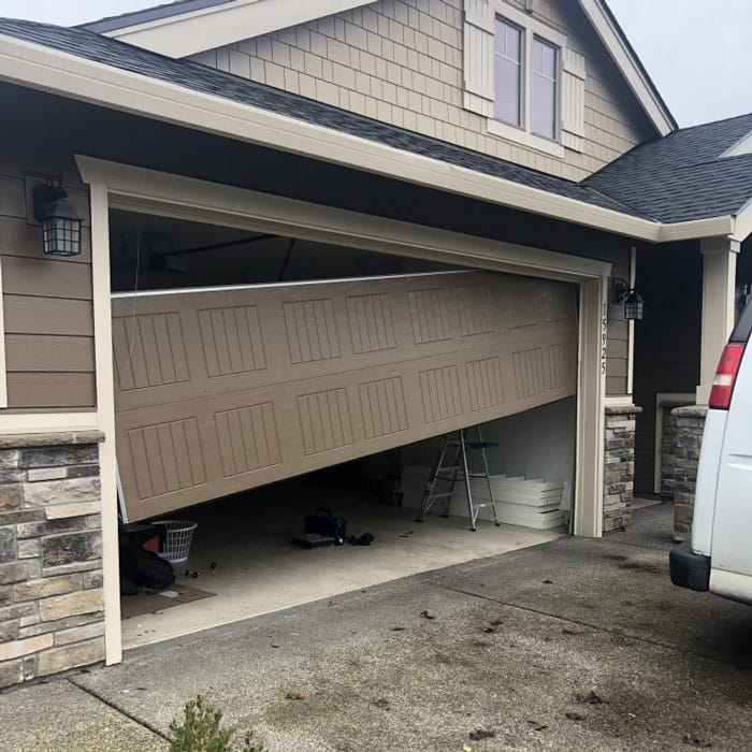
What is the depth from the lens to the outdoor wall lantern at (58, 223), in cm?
346.3
